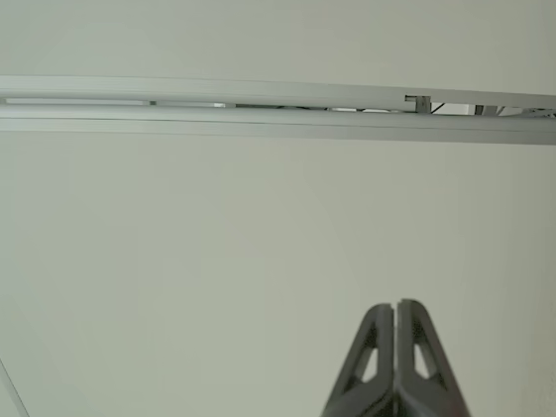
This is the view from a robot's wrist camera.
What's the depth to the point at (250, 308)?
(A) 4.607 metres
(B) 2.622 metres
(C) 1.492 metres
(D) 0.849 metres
D

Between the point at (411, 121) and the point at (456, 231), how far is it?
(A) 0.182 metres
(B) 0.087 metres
A

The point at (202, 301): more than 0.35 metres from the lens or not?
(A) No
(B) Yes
B

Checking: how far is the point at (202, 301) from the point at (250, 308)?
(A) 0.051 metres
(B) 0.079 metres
B

